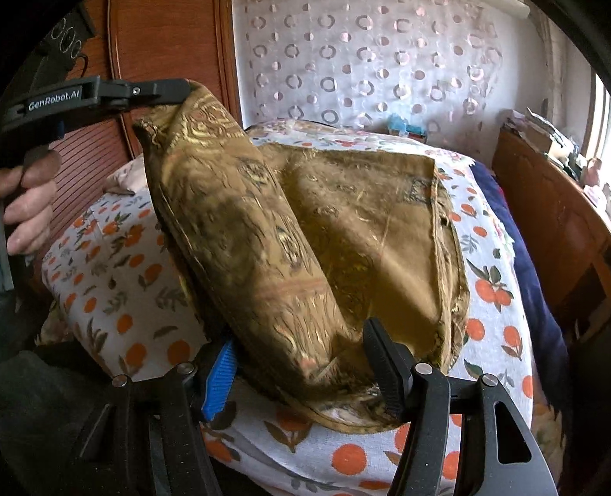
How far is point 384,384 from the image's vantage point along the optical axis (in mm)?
74

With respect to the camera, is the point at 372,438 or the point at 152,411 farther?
the point at 372,438

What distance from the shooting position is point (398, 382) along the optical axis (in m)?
0.07

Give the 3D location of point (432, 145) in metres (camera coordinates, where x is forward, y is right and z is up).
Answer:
(1.778, 1.095, 0.907)

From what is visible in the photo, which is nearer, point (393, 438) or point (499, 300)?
point (393, 438)

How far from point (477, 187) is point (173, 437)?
4.218 ft

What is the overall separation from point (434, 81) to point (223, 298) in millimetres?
2224

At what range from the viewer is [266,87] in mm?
1947

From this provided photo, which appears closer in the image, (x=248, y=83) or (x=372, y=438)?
(x=372, y=438)

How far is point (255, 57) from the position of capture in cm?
174.4

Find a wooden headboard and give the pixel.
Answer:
(162,55)

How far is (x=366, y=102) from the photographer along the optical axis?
5.886 feet

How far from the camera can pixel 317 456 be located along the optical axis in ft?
0.32

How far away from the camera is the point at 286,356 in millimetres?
92

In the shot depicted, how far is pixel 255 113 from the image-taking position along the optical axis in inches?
85.24

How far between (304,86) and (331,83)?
0.802ft

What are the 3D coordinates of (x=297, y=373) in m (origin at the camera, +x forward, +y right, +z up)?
(0.092, -0.003, -0.052)

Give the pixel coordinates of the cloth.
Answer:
(345, 229)

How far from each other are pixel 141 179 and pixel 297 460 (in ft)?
1.59
